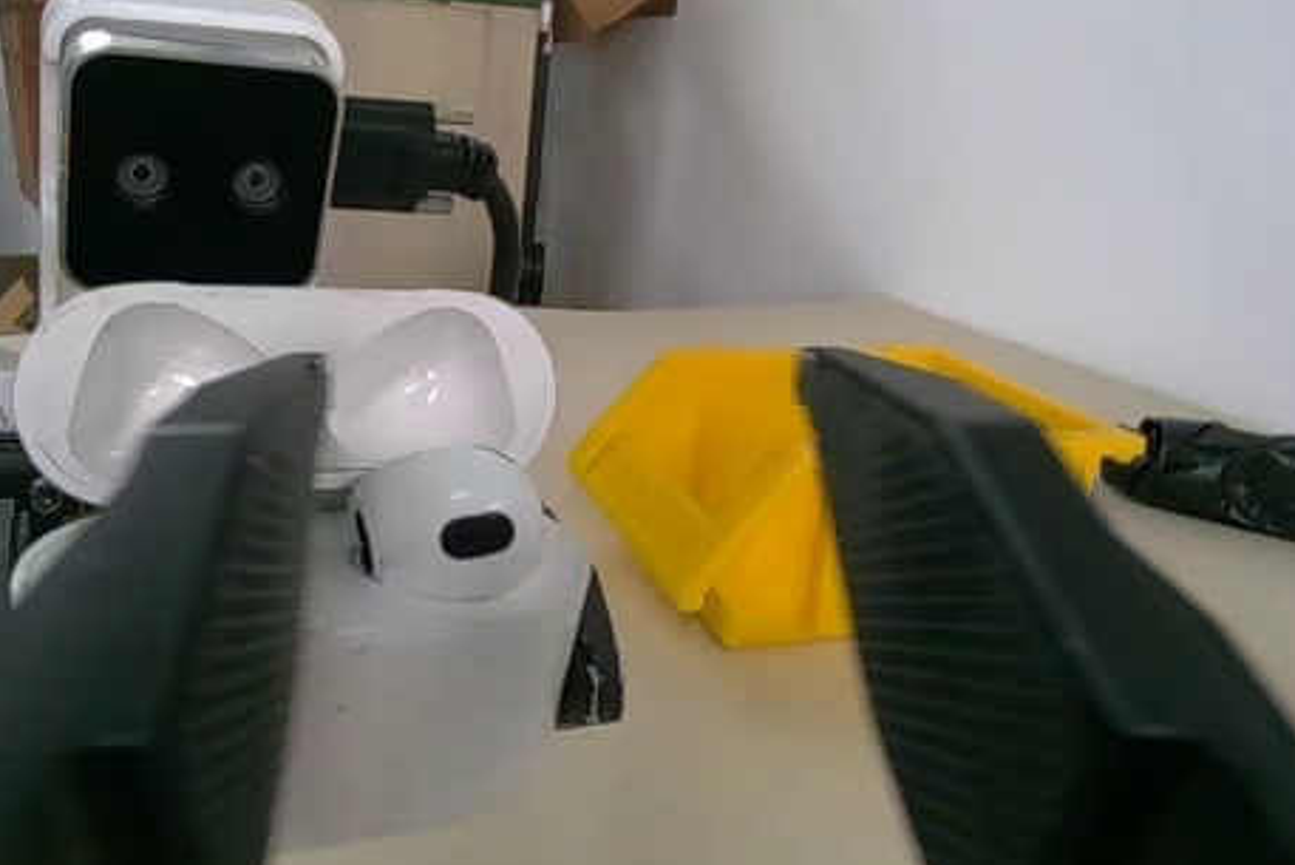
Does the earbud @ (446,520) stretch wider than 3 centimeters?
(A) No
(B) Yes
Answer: A
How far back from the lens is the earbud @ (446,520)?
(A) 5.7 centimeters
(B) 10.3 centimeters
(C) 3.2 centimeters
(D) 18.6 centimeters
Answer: B
